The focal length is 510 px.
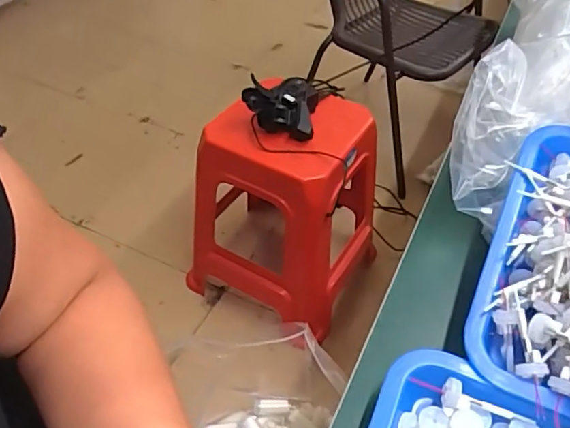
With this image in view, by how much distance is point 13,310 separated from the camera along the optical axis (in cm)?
28.2

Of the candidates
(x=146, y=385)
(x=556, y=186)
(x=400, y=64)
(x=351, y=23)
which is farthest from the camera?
(x=351, y=23)

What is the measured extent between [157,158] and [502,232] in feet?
5.052

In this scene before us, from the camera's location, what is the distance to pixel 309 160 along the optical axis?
1000 mm

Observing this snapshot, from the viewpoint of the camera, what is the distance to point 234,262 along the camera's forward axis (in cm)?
118.3

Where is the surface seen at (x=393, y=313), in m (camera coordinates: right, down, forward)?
(0.093, 0.085, 0.439)

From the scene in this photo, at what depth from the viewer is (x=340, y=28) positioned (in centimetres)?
155.5

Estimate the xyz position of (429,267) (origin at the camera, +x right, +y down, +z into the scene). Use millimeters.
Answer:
(136, 50, 480)

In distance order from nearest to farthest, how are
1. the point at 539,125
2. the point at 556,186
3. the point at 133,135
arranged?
the point at 556,186
the point at 539,125
the point at 133,135

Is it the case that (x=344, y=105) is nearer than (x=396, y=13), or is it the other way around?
(x=344, y=105)

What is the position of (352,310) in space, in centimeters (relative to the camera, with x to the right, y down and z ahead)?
(18.2, 26.0, 138.0)

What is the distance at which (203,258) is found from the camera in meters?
1.223

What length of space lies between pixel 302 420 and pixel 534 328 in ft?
1.335

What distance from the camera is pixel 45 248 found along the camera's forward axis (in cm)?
29.5

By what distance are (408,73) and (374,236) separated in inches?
18.70

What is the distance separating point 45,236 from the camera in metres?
0.301

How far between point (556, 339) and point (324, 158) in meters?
0.672

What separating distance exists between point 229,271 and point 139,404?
0.916m

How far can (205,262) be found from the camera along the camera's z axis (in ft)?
4.020

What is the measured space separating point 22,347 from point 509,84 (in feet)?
1.441

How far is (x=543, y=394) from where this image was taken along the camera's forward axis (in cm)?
34.8

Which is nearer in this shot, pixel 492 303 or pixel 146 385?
pixel 146 385
